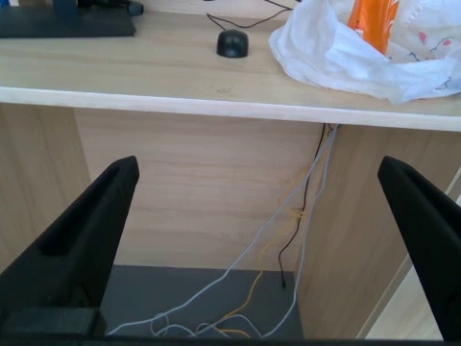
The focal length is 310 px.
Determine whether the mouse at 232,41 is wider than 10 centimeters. No.
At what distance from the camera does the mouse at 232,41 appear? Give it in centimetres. Approx. 48.8 centimeters.
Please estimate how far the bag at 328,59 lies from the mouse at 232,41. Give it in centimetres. Approx. 19.8 centimeters.
